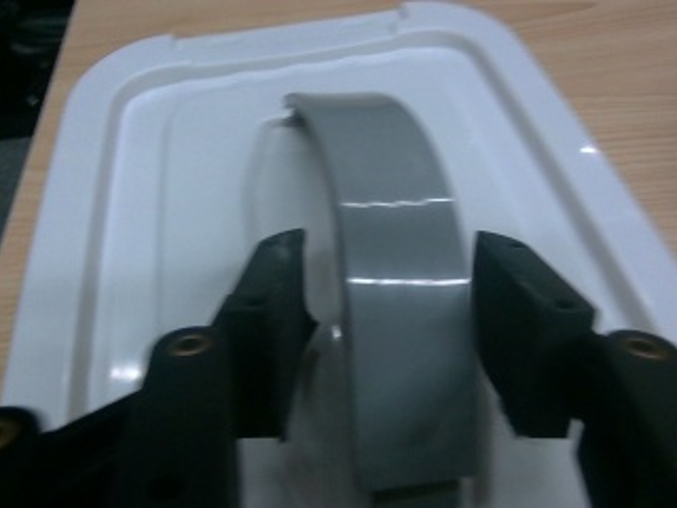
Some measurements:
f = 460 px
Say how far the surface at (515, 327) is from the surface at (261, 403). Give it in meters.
Around 0.046 meters.
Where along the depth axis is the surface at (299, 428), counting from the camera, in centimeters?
Close to 9.5 centimeters.
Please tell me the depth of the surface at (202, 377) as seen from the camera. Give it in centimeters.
Roughly 6.3 centimeters from the viewpoint.
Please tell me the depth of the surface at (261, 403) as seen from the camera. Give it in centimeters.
Approximately 7.7 centimeters.
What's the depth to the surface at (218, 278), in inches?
Estimated at 5.3 inches.
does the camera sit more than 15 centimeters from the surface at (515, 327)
No
